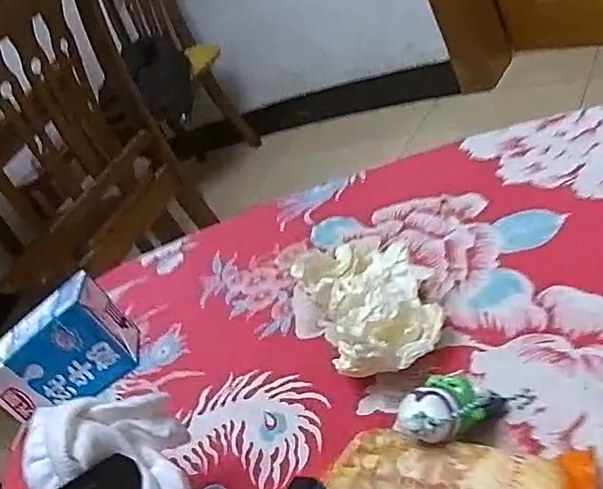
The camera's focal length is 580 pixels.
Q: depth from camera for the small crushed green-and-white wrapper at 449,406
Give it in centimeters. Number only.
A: 17.6
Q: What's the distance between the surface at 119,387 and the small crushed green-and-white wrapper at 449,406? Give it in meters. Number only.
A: 0.259
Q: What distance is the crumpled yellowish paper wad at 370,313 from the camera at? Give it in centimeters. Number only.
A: 22.4
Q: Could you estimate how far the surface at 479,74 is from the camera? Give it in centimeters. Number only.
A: 171.7
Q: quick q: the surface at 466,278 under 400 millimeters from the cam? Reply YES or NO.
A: YES
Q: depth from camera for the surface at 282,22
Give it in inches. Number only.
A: 75.7
